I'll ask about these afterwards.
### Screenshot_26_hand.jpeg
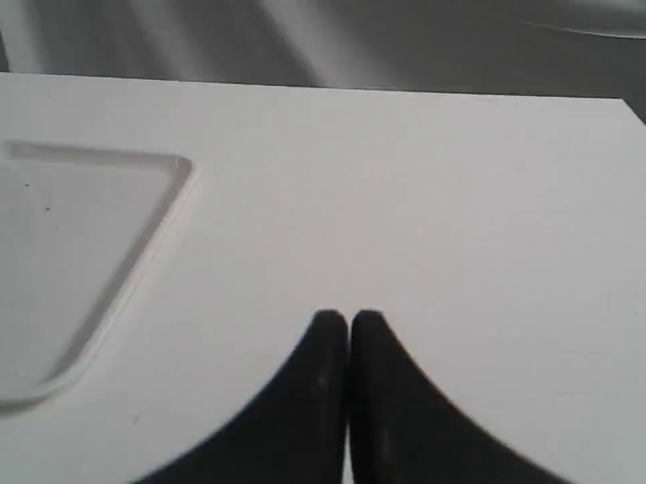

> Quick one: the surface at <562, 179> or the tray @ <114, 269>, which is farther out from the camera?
The surface at <562, 179>.
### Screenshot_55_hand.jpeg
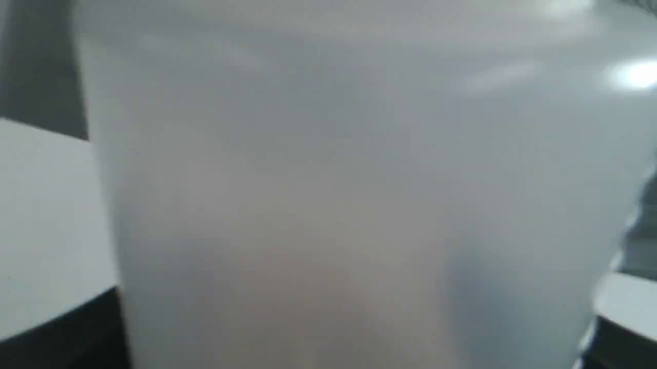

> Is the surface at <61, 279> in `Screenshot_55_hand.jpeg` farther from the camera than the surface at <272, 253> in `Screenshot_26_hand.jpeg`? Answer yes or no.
No.
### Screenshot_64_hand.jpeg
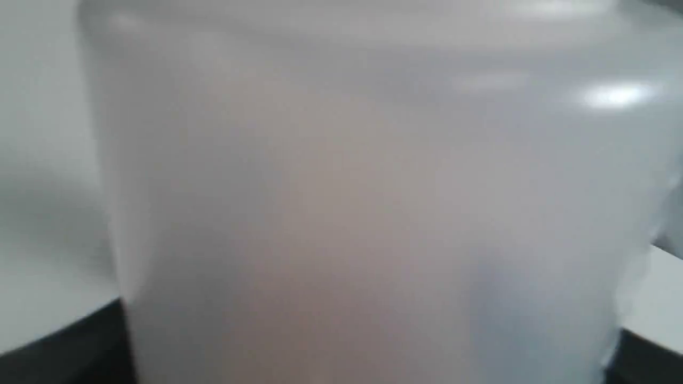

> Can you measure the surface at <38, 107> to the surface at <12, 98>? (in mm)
28 mm.
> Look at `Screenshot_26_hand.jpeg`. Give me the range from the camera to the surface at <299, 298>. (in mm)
393 mm.
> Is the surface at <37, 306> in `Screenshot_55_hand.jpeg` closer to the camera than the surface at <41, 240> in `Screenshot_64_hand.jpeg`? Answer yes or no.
Yes.
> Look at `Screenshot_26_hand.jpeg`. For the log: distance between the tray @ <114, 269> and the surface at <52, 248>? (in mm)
49 mm.
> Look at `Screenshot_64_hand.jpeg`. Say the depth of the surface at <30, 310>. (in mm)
352 mm.
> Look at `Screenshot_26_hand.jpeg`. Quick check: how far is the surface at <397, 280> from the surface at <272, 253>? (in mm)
91 mm.
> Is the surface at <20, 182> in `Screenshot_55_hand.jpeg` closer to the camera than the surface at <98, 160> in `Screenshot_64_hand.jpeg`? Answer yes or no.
Yes.
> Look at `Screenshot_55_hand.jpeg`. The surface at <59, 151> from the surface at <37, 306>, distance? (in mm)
141 mm.
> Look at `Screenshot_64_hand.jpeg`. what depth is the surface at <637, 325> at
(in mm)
449 mm.
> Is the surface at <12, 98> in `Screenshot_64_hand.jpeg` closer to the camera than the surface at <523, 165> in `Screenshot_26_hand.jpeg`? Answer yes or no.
Yes.
